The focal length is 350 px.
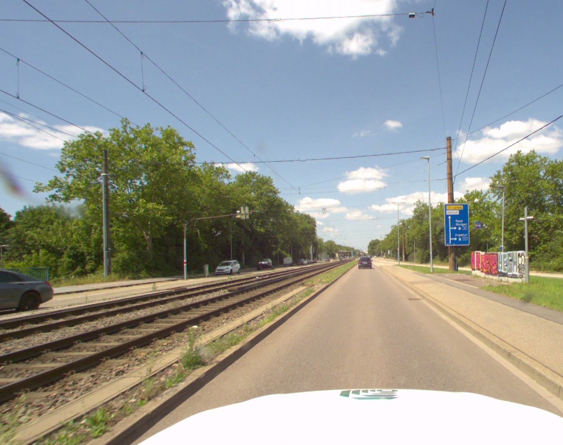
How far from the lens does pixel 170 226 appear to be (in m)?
43.5

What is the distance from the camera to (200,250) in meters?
50.3

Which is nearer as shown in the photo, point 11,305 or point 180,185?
point 11,305

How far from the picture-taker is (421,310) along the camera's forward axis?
9.15 metres

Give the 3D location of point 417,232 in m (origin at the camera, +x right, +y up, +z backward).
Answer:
(28.28, -1.86, -69.46)

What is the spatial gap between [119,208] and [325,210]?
20.0 metres

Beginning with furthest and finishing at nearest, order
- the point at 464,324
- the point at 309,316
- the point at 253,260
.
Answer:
the point at 253,260
the point at 309,316
the point at 464,324

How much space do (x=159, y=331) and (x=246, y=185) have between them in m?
66.5

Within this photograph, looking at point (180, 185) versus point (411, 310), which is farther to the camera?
point (180, 185)

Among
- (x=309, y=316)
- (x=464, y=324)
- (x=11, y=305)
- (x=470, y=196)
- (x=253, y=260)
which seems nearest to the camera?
(x=464, y=324)

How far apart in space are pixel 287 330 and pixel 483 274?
14828 mm

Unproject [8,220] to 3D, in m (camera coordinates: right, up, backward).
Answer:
(-41.94, -0.30, -68.78)

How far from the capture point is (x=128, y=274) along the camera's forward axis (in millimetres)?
35494

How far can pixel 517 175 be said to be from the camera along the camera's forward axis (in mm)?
37680

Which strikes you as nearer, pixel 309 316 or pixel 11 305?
pixel 309 316

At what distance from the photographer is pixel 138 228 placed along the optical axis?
128 ft

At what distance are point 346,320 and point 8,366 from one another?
5796 millimetres

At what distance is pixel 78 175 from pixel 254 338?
123 ft

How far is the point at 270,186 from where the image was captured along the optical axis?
74.7m

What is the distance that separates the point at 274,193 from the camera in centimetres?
7390

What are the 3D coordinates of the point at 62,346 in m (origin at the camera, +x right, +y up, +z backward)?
(-3.95, -2.34, -7.59)

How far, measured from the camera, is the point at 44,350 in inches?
280

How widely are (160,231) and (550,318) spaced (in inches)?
1447
